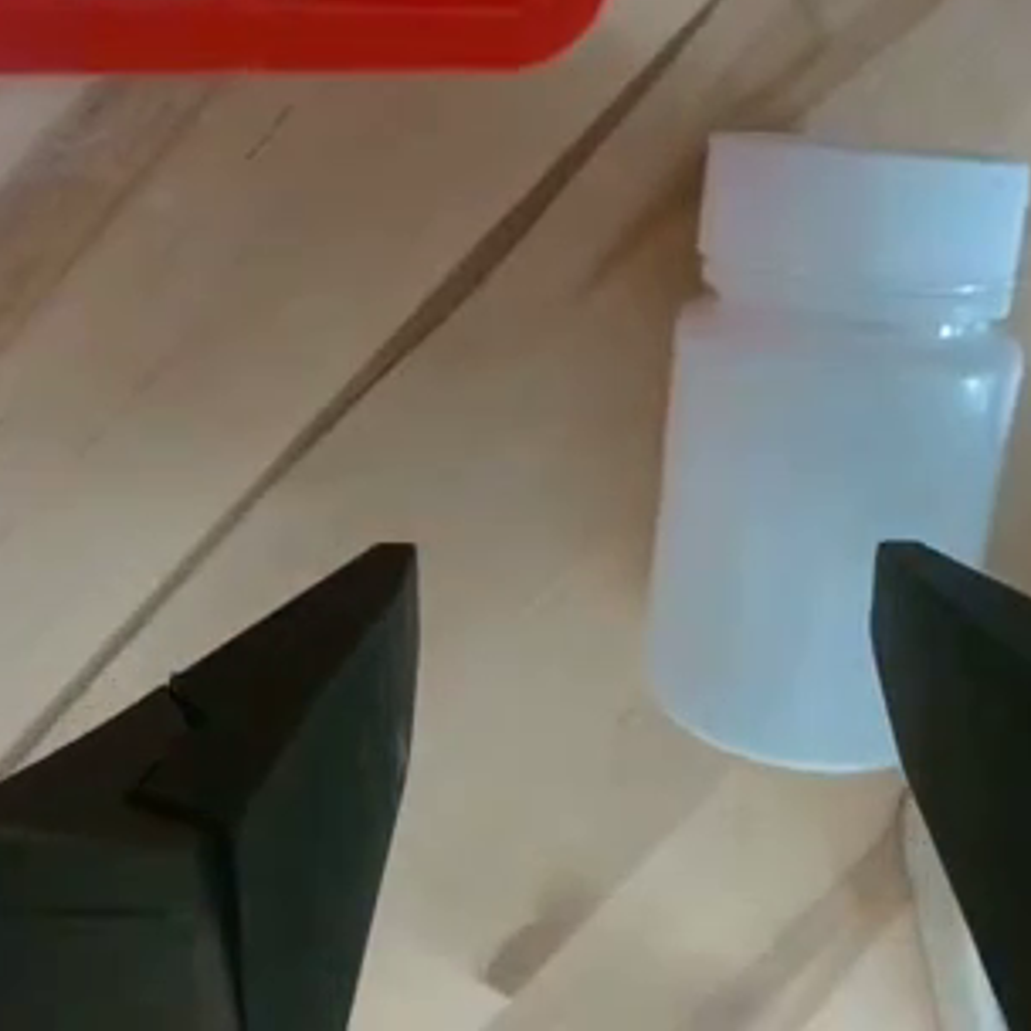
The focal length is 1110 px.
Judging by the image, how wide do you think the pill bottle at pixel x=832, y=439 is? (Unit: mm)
38 millimetres.

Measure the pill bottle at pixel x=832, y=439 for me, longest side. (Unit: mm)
69 millimetres.

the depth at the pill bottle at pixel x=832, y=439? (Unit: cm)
11.8 centimetres.

